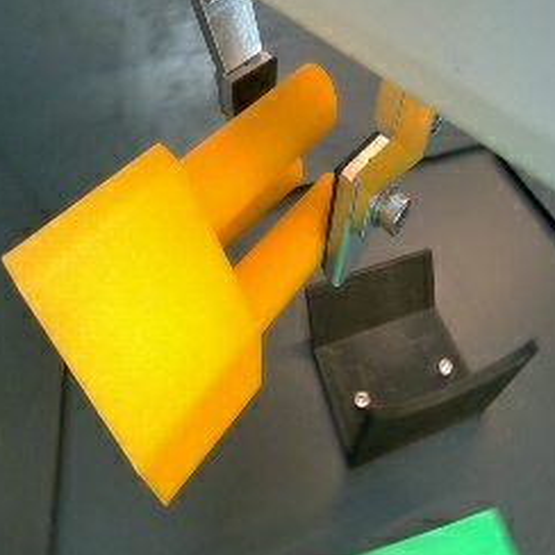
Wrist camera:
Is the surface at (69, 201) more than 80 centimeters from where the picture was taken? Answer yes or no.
no
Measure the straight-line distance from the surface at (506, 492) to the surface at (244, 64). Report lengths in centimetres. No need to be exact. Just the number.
28
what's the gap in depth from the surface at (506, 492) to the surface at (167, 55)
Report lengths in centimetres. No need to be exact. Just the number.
10
